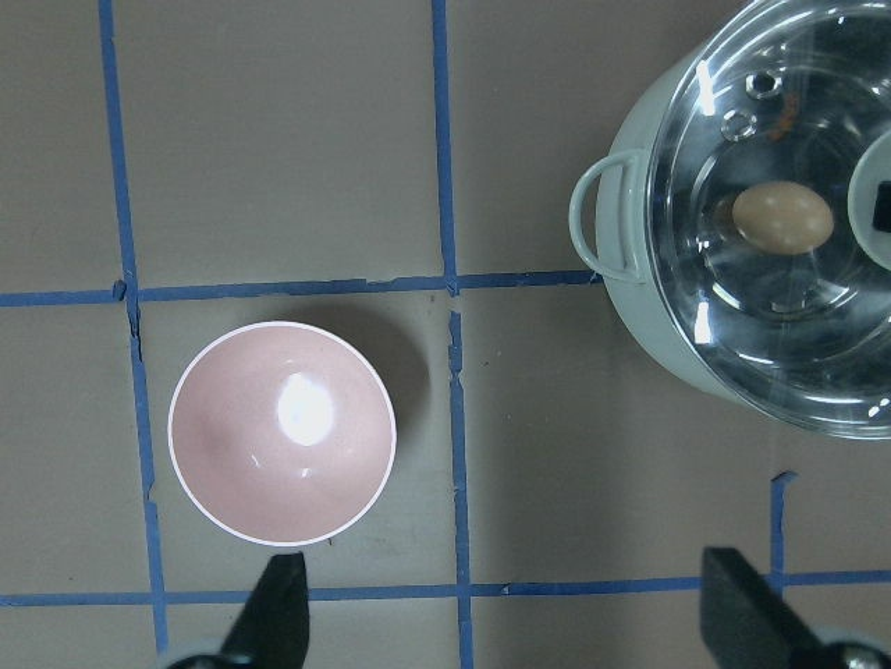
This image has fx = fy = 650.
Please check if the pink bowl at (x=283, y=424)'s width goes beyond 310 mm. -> No
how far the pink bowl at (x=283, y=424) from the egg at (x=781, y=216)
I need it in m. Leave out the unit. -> 0.360
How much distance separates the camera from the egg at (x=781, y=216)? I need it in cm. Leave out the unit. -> 38.0
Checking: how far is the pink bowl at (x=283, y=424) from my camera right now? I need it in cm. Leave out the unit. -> 47.8
